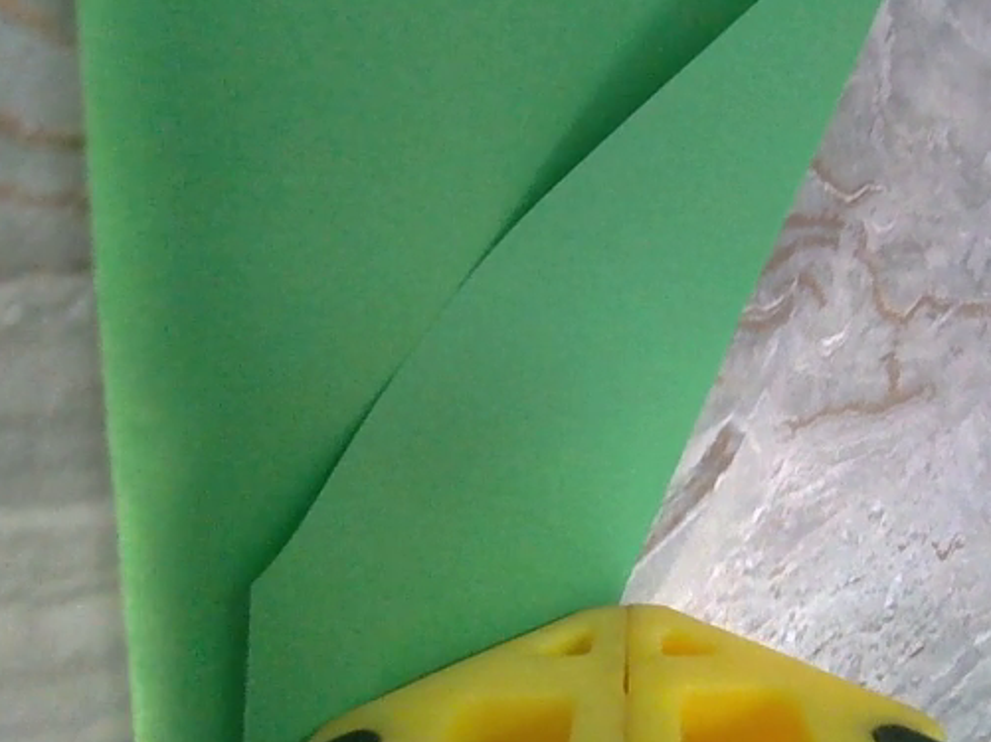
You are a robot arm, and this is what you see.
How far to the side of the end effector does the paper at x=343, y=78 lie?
2.2 centimetres left.
